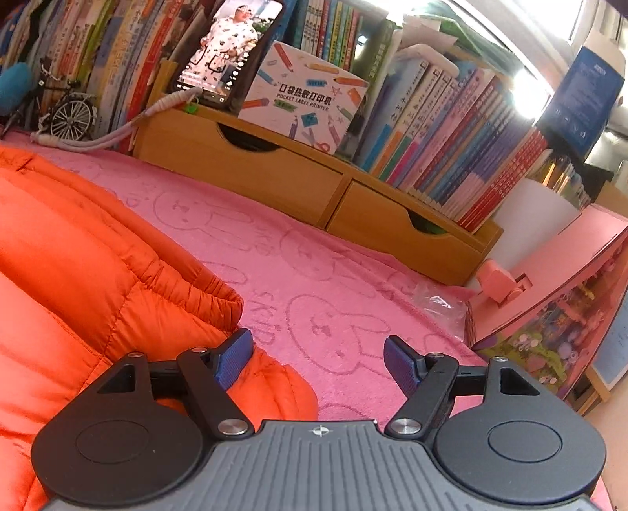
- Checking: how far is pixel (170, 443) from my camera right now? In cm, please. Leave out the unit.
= 4.7
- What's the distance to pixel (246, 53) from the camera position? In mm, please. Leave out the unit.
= 255
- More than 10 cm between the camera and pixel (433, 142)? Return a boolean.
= true
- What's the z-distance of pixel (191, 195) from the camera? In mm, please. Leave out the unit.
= 274
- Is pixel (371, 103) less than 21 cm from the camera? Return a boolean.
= false
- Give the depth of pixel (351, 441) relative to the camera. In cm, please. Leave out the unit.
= 5.3
